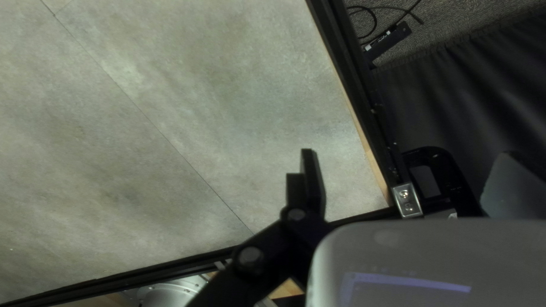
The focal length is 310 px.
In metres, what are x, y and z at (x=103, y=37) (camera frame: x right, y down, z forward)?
(-0.125, -0.089, 0.228)

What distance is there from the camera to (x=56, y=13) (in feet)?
0.724

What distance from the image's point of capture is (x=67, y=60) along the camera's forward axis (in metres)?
0.243

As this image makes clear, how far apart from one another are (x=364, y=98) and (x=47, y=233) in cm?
43.5

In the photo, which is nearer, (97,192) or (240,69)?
(240,69)

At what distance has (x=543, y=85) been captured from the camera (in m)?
0.648

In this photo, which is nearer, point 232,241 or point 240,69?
point 240,69

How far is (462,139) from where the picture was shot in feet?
2.164

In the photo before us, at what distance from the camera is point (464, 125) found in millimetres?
685

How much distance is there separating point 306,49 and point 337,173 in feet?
0.405

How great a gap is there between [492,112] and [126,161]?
73.0 cm

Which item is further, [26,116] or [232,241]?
[232,241]

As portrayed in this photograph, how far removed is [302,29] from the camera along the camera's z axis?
0.690 ft

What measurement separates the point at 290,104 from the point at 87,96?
0.175 metres

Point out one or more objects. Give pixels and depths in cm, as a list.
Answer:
- worktop (170,102): 25.9 cm

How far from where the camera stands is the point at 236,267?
101mm

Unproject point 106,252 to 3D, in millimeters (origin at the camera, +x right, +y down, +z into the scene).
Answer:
(-230, 135, 428)

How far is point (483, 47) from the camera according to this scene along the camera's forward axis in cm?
84.4
